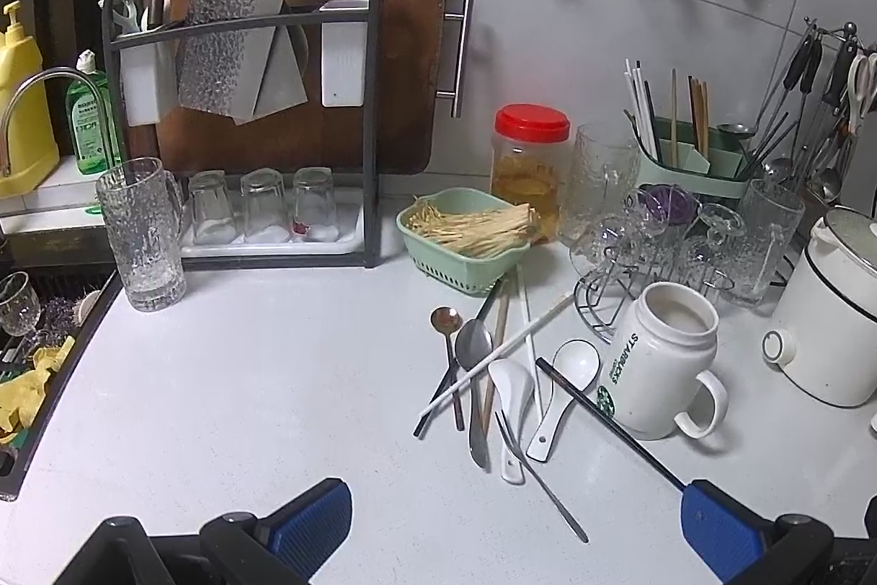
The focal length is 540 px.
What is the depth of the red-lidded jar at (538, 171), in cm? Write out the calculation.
Actual size ≈ 9.5 cm
Opposite edges: (491, 166), (567, 175)
Size in the image = sqrt((567 - 491)^2 + (175 - 166)^2) = 77 px
Distance from the camera = focal length * actual size / size in the image = 540 * 9.5 / 77 = 66.6 cm
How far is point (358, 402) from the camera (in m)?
0.468
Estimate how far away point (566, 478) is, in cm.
44.5
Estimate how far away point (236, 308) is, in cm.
53.1
